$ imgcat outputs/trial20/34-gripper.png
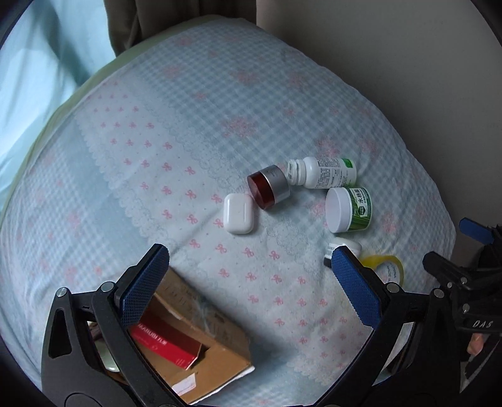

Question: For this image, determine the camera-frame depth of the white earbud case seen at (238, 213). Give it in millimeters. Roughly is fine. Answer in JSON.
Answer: {"result_mm": 271}

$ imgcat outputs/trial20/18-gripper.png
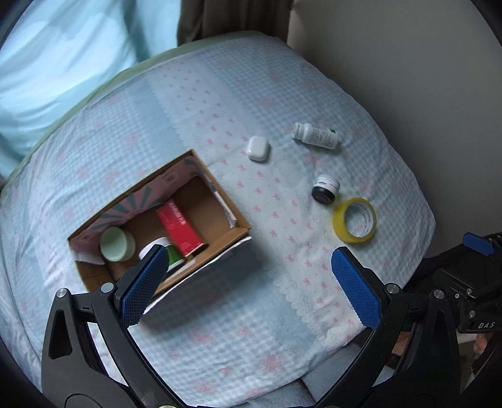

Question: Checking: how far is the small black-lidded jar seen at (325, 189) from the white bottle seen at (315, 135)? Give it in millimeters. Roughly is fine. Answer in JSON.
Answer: {"result_mm": 130}

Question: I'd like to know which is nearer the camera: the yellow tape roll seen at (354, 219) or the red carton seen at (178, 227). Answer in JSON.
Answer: {"result": "red carton"}

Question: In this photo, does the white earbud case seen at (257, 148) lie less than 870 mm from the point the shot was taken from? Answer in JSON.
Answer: {"result": true}

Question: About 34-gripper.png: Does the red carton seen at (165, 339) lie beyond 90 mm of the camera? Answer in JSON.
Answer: {"result": true}

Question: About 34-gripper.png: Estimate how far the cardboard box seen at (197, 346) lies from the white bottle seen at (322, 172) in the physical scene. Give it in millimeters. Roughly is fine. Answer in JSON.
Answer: {"result_mm": 328}

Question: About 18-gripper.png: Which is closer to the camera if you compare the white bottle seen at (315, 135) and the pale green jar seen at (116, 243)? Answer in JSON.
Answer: {"result": "pale green jar"}

